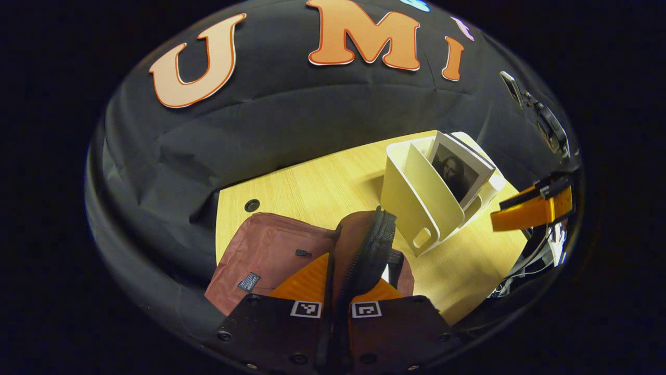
Is the distance from the camera to the schoolbag at pixel [270, 255] smaller than the distance from the camera to the surface at [240, 120]? Reply YES or NO. YES
What's the z-distance of the surface at [392, 196] from the camera (centimetres)? Digits only. 39.9
Find the depth of the surface at [319, 114]. I need it in centimetres. Digits only. 45.1
Between the surface at [225, 279] and the surface at [355, 263], which is further from where the shot was taken? surface at [225, 279]
Which is at less depth: the surface at [258, 237] or the surface at [409, 298]? surface at [409, 298]
How far apart, point to point, are the surface at [258, 237] and the schoolbag at pixel [270, 255] (centimetres)? Digits only. 5.3
